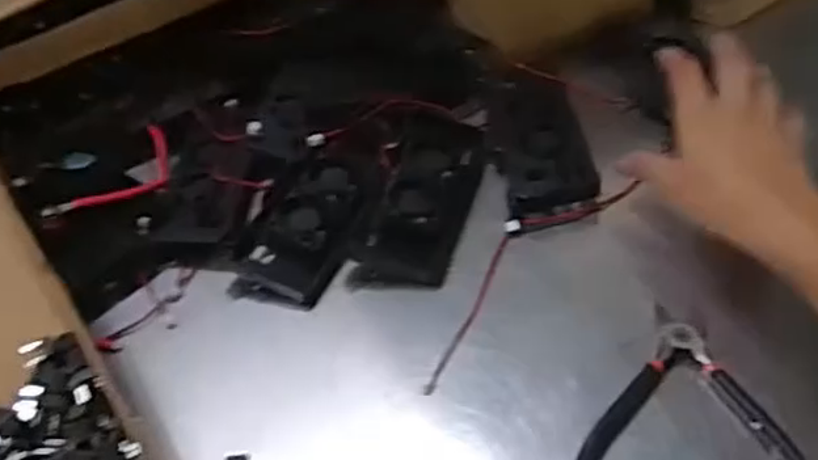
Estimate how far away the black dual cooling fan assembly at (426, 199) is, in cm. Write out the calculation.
Edge pixels: (452, 119), (389, 287)
Physical span ≈ 12.7 cm
Span in pixels = √((452 - 389)² + (287 - 119)²) = 179 px
Focal length ≈ 800 px
Depth = focal length · physical span / span in pixels = 800 · 12.7 / 179 = 56.8 cm
